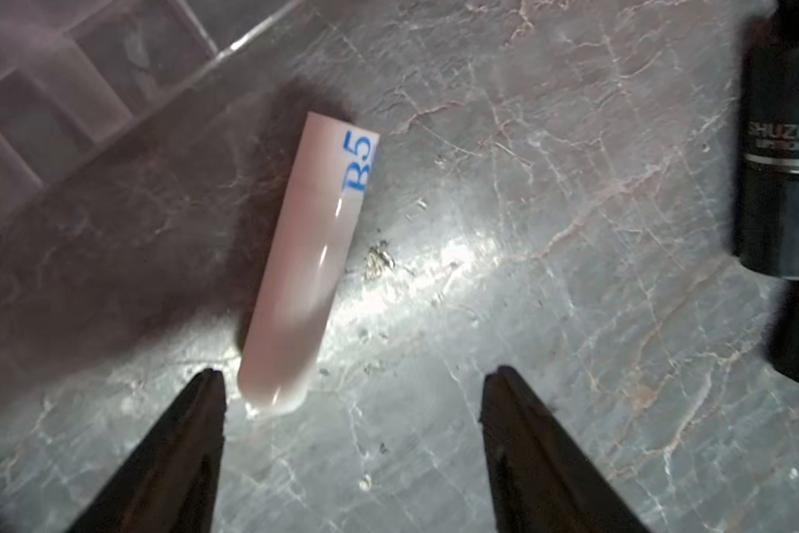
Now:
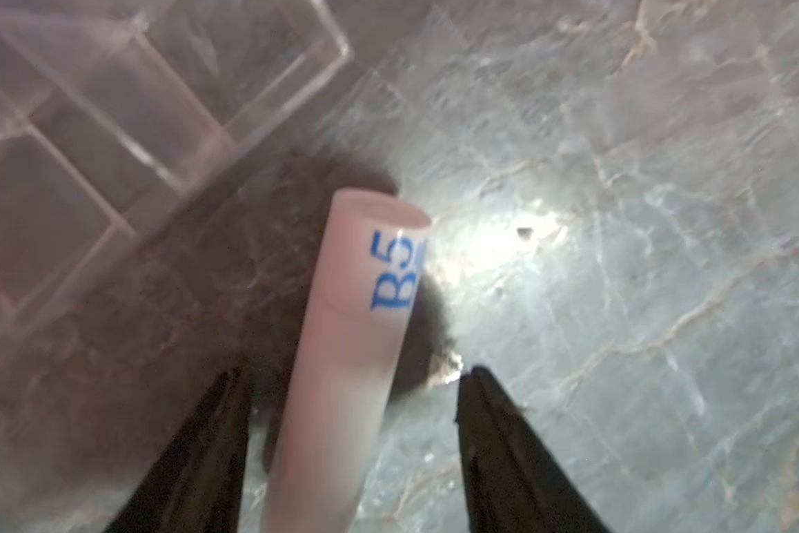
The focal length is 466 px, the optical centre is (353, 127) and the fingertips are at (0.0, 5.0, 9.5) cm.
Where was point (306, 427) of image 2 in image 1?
[284, 288]
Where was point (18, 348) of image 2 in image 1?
[37, 223]
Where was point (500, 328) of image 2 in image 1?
[422, 234]
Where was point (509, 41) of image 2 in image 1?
[431, 14]
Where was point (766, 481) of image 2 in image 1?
[621, 375]
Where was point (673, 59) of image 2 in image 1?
[545, 39]
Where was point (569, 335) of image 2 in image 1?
[473, 243]
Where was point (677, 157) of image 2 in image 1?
[550, 111]
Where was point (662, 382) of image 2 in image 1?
[542, 287]
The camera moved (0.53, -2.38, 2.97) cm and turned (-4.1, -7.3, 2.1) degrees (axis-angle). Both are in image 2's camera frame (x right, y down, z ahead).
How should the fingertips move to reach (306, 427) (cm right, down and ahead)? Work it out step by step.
Same point in image 1: (284, 288)
Lens distortion: small
Without the rotation = (284, 288) rotated by (4.1, 7.3, -2.1) degrees = (350, 251)
Disparity in y = 251 - 427 = -176 px
Pixels from centre = 251 - 127 = 124 px
Depth = (focal length * move down - pixels from centre * move ahead) / disparity = (466 * (-2.38) - 124 * 2.97) / (-176) = (-1109.08 - 368.28) / (-176) = -1477.36 / (-176) = 8.4 cm
Right of the camera ≈ -0.9 cm
Down from the camera ≈ 5.1 cm
Offset = (right, down, depth) - fingertips = (-0.9, 5.1, 8.4) - (0.0, 5.0, 9.5) = (-0.9, 0.1, -1.1) cm
Between the fingers? yes
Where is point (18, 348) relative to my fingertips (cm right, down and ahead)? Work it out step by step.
Same point in image 1: (37, 223)
Lens distortion: small
Without the rotation = (37, 223) rotated by (4.1, 7.3, -2.1) degrees = (123, 193)
Disparity in y = 193 - 348 = -155 px
Pixels from centre = 193 - 127 = 66 px
Depth = (focal length * move down - pixels from centre * move ahead) / disparity = (466 * (-2.38) - 66 * 2.97) / (-155) = (-1109.08 - 196.02) / (-155) = -1305.1 / (-155) = 8.4 cm
Right of the camera ≈ -6.1 cm
Down from the camera ≈ 3.8 cm
Offset = (right, down, depth) - fingertips = (-6.1, 3.8, 8.4) - (0.0, 5.0, 9.5) = (-6.1, -1.2, -1.1) cm
Between the fingers? no
